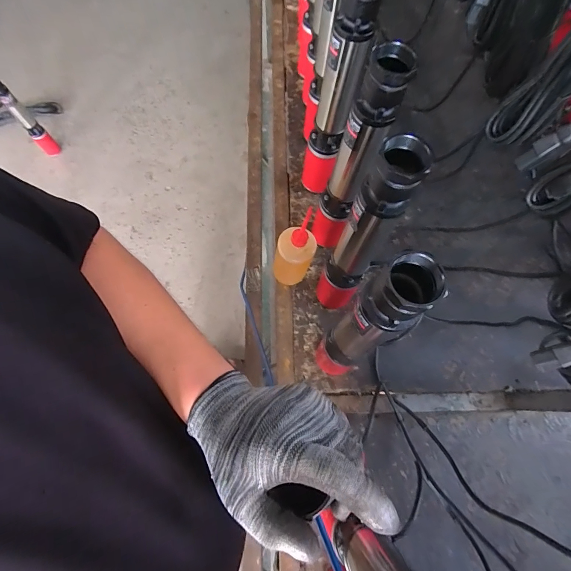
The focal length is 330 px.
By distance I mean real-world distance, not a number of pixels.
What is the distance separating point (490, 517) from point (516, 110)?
2.249 feet

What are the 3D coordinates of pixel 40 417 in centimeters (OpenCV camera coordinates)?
(-13.6, 7.3, 18.4)

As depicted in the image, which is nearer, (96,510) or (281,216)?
(96,510)

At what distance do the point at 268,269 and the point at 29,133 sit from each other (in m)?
1.313

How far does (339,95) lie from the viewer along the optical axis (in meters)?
0.590

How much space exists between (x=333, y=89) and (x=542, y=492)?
836 mm

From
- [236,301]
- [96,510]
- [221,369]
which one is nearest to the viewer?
[96,510]

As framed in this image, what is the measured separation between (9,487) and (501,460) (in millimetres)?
778

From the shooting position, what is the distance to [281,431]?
0.227 m

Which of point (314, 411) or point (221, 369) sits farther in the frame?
point (221, 369)

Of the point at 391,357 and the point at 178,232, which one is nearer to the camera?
the point at 391,357

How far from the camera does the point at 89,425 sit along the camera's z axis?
0.207 meters

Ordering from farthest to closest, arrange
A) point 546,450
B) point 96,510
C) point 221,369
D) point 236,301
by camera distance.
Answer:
point 236,301 → point 546,450 → point 221,369 → point 96,510

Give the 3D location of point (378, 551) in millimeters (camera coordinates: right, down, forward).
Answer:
(116, 331, 413)

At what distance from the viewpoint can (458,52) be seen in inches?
42.15

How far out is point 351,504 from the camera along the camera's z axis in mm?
194

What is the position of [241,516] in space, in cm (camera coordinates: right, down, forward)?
(-3.0, 16.1, 23.1)

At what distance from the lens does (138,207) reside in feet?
5.417

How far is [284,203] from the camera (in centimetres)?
81.8

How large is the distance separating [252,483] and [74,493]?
4.26 inches

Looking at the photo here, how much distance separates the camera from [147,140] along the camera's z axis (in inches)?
69.32

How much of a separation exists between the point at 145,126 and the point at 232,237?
820 mm

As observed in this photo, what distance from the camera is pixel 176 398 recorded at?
29.4cm
